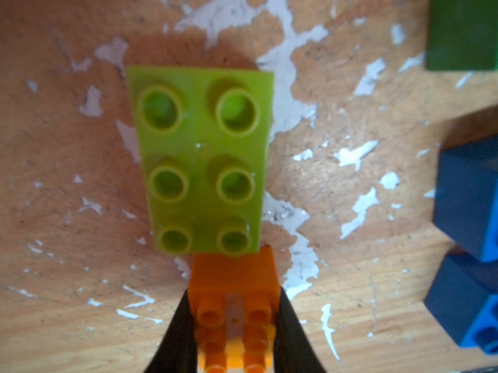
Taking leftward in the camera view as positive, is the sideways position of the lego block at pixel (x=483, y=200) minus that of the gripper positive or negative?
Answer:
negative
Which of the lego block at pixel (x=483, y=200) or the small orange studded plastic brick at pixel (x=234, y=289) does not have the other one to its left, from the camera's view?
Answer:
the small orange studded plastic brick
